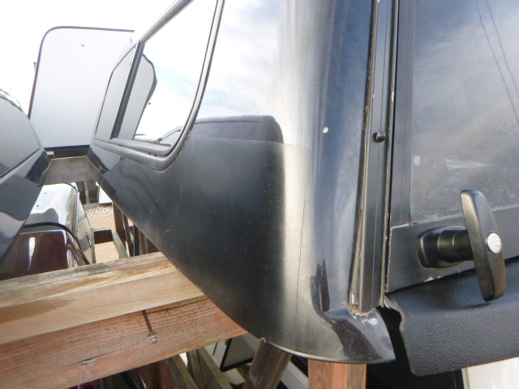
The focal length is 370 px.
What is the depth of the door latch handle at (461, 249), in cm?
38.7
